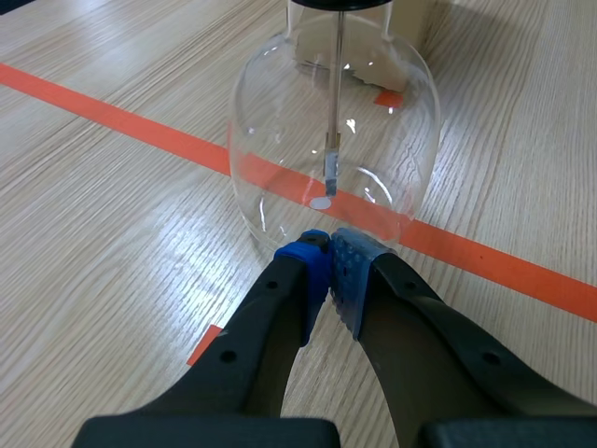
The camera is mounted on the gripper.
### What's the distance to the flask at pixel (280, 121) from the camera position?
0.244m

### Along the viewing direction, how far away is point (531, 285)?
0.177m

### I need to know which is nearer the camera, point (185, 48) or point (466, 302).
point (466, 302)

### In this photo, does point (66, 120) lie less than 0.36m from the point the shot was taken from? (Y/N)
Y

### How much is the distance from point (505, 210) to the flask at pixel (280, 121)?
0.148m

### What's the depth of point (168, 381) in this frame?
0.153m

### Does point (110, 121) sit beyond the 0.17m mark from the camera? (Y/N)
Y

